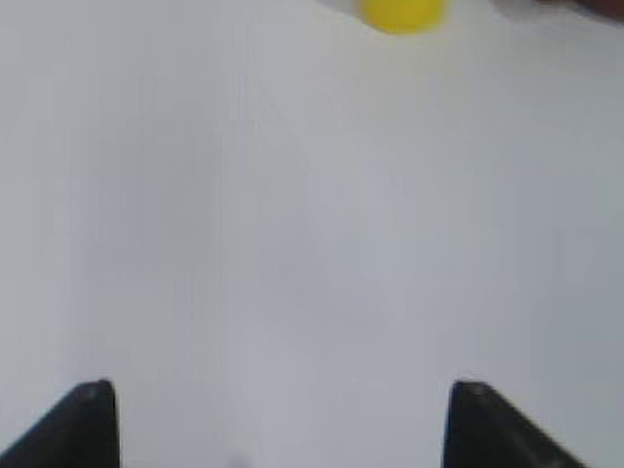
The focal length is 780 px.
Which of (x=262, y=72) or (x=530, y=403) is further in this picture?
(x=262, y=72)

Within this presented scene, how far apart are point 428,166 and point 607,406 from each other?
0.13 m

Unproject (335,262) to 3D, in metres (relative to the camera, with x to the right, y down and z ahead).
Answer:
(0.010, 0.013, 0.344)

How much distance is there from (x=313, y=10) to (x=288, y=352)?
0.22 meters

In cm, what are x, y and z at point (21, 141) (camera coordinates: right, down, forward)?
(-14.7, -4.7, 39.1)

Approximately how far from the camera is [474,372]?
0.31 m

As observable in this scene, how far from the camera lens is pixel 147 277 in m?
0.34

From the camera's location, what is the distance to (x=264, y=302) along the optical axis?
332mm

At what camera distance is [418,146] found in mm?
384

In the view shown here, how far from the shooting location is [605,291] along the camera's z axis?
0.33 metres

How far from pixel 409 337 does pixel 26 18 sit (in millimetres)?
295

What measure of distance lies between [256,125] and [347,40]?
0.259 feet

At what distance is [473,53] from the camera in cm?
42.3

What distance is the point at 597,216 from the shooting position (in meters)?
0.36

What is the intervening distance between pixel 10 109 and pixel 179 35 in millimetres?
101

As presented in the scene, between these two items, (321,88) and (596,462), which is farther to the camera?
(321,88)

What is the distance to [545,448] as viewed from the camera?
9.5cm

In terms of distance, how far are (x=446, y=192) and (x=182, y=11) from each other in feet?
0.64

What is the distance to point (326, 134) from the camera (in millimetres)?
390

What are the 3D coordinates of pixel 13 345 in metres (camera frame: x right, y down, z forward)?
(-0.124, 0.047, 0.321)
